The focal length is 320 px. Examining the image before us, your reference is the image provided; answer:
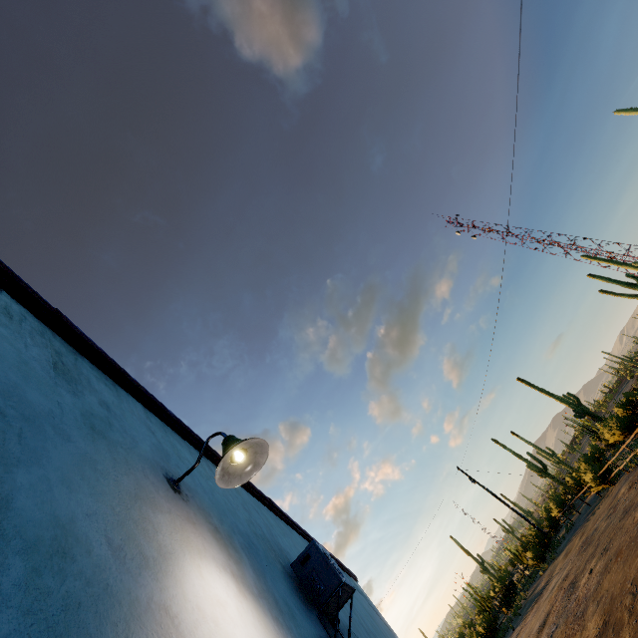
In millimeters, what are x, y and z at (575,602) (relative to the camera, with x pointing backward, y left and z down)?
(-9664, -7777, 8592)

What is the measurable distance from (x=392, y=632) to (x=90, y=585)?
469 inches

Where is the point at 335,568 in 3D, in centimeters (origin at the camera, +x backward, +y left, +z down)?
(-404, -21, 316)

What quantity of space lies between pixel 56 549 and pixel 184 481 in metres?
1.83

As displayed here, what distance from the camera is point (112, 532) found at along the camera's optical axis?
144cm

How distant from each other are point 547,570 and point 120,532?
31.4 m

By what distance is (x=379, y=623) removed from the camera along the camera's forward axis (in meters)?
8.05

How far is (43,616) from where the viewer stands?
2.98ft

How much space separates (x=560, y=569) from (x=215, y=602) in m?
24.0

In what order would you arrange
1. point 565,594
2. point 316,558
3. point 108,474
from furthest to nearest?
point 565,594 > point 316,558 > point 108,474

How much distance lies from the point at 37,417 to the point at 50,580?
85 centimetres

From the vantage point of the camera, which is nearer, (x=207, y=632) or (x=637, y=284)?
(x=207, y=632)

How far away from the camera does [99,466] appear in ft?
5.75

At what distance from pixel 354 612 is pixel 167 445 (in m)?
5.36

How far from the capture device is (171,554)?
5.75ft

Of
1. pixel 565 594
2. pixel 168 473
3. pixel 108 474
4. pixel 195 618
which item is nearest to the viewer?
pixel 195 618

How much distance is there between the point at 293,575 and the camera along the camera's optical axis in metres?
3.82

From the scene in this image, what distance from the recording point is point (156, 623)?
50.3 inches

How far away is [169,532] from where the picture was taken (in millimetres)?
1911

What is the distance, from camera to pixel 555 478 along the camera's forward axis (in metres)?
34.2

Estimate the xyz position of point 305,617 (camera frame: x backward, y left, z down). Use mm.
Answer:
(-3051, 129, 2855)

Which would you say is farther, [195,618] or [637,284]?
[637,284]

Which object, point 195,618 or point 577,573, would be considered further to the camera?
point 577,573
